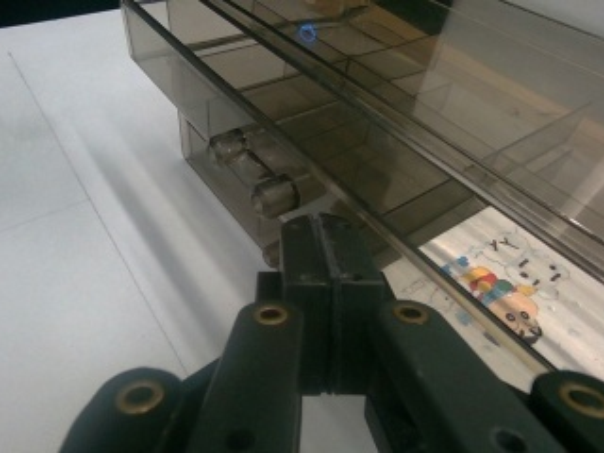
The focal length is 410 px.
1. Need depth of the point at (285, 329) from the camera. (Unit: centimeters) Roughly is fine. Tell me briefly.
The point at (285, 329) sits about 7 centimetres away.
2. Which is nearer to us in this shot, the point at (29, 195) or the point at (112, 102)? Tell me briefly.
It's the point at (29, 195).
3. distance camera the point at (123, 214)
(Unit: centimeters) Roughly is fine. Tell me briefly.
The point at (123, 214) sits about 21 centimetres away.
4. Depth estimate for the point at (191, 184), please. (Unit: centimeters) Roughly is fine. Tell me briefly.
Estimated at 24 centimetres.
